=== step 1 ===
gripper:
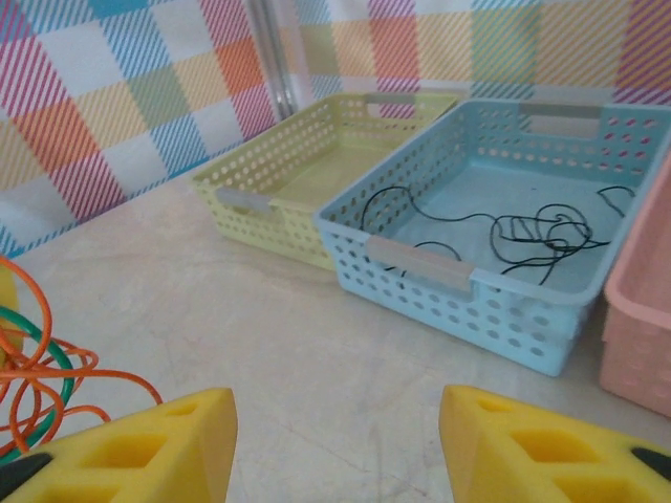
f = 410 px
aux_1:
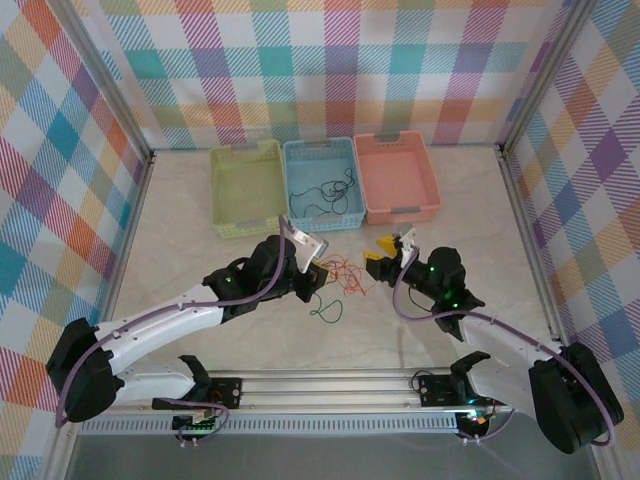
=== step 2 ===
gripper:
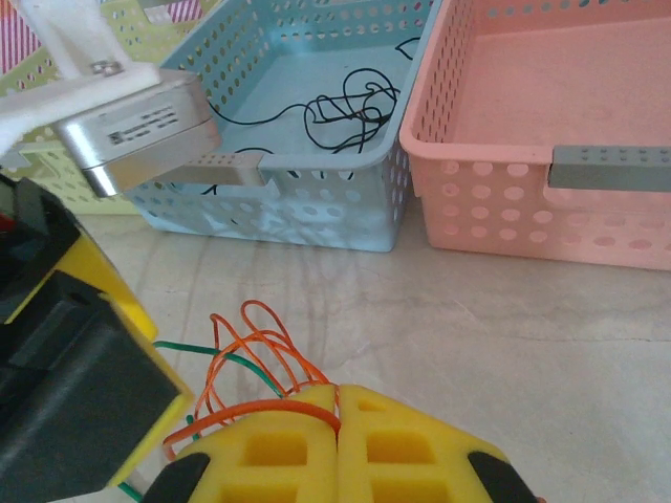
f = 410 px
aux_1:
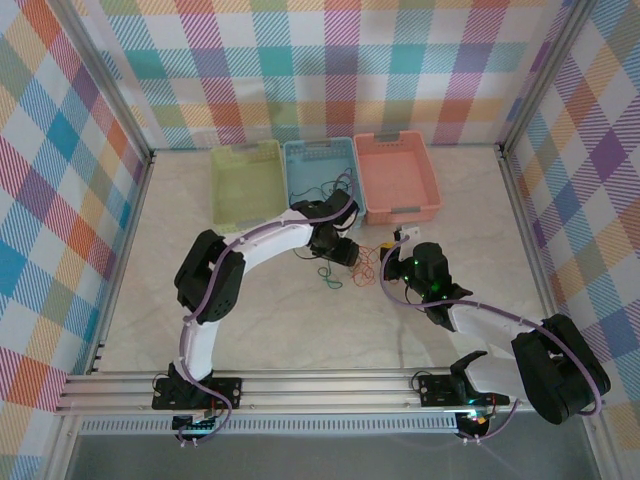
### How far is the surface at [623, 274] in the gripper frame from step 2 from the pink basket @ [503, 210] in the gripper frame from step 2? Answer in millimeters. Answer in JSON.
{"result_mm": 75}

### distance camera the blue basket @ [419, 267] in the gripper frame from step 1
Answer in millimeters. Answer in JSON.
{"result_mm": 271}

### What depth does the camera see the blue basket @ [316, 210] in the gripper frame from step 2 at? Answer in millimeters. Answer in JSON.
{"result_mm": 239}

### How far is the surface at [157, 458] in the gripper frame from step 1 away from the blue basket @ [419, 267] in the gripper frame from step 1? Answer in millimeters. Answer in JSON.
{"result_mm": 226}

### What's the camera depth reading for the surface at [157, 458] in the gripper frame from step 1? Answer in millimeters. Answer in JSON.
{"result_mm": 63}

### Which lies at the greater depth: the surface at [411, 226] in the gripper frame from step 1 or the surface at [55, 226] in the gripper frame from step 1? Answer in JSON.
{"result": "surface at [55, 226] in the gripper frame from step 1"}

